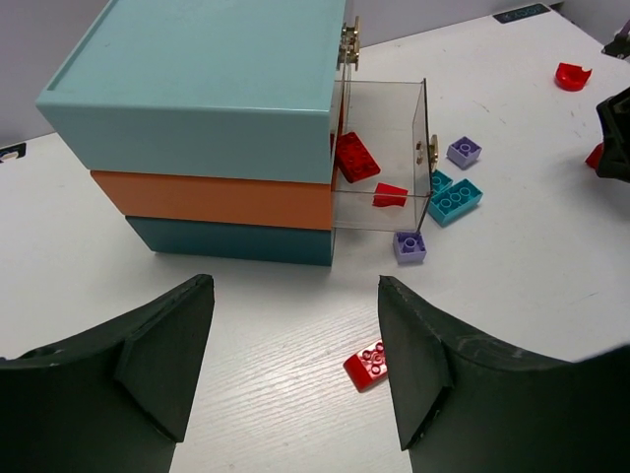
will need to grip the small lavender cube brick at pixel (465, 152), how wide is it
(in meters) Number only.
0.038
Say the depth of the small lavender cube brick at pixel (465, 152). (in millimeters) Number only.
530
